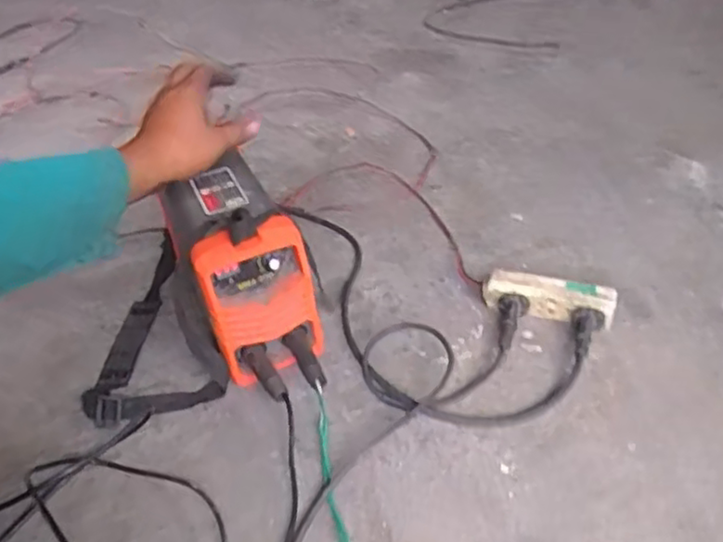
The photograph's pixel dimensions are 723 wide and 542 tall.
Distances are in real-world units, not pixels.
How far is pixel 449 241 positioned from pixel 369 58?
623 millimetres

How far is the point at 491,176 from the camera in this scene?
0.99 meters

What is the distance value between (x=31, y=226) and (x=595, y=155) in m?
0.73

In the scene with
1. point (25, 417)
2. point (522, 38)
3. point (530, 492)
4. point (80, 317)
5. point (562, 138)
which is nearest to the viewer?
point (530, 492)

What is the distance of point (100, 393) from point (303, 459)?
0.754ft

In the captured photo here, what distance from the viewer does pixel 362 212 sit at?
0.93 meters

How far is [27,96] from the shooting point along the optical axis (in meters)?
1.34

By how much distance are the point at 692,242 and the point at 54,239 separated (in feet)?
2.35

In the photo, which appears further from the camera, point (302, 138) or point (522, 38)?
point (522, 38)

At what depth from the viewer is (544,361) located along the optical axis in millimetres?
706

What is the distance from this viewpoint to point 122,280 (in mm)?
856

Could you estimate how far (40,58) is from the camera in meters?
1.53

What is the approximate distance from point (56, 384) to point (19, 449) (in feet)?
0.27

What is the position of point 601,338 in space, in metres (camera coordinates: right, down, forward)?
(0.255, 0.071, 0.725)

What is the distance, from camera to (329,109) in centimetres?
115.6

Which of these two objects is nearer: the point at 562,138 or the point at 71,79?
the point at 562,138

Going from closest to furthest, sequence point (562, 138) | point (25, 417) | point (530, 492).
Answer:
point (530, 492)
point (25, 417)
point (562, 138)

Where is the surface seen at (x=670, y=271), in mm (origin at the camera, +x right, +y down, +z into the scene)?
(362, 0, 800)

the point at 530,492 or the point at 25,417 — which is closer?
the point at 530,492

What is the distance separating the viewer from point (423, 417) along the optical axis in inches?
25.76

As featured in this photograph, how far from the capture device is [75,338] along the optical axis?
2.608ft

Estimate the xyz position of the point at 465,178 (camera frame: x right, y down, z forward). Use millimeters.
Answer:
(152, -135, 1000)

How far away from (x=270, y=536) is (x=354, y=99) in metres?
0.78
